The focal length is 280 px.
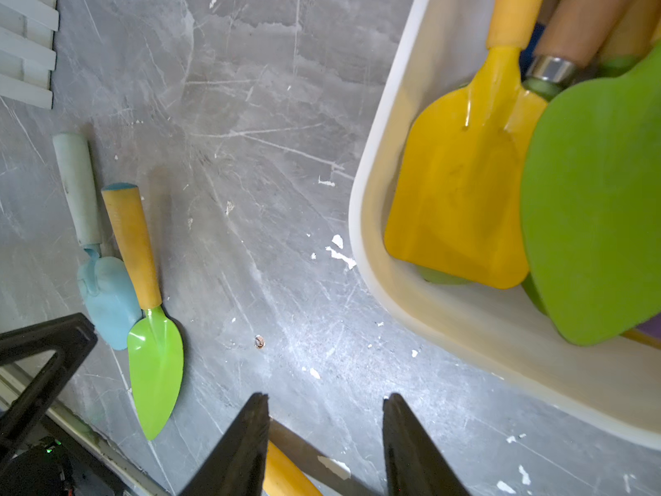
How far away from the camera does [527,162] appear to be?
11.9 cm

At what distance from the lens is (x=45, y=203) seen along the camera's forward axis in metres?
0.30

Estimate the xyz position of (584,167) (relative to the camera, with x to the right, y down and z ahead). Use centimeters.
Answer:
(10.0, -3.0, 11.5)

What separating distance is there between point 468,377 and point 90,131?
38.7 cm

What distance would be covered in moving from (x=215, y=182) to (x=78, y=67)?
202 mm

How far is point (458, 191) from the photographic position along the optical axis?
5.77 inches

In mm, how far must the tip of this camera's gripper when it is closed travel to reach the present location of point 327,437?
141

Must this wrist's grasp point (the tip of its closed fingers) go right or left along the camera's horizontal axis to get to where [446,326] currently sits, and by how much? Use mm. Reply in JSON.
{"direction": "right", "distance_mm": 53}

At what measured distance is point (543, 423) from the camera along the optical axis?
16.6cm

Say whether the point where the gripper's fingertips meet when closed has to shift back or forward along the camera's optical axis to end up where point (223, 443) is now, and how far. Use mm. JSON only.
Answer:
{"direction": "back", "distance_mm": 25}

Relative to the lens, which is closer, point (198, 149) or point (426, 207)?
point (426, 207)

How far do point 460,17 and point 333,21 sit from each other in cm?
8.3

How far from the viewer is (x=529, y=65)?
0.13 metres

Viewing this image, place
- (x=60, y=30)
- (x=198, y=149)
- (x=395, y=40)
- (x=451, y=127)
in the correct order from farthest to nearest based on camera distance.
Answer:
(x=60, y=30)
(x=198, y=149)
(x=395, y=40)
(x=451, y=127)

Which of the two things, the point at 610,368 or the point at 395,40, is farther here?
the point at 395,40

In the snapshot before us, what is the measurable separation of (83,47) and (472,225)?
378 millimetres

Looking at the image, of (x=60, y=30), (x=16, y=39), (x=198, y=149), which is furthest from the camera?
(x=60, y=30)

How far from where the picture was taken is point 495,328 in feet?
0.43

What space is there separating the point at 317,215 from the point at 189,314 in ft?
0.49

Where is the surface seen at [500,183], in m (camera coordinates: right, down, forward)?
(0.082, -0.029, 0.138)

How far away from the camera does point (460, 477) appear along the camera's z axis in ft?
0.60

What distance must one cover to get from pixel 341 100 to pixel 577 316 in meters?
0.17

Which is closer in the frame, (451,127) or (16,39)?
(451,127)

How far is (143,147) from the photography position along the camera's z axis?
250 millimetres

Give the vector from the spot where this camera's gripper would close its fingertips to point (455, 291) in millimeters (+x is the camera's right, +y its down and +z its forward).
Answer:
(72, -29, 63)

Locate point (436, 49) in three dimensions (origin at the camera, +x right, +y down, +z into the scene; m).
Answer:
(0.049, -0.087, 0.133)

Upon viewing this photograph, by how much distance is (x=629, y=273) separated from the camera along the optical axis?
10.9cm
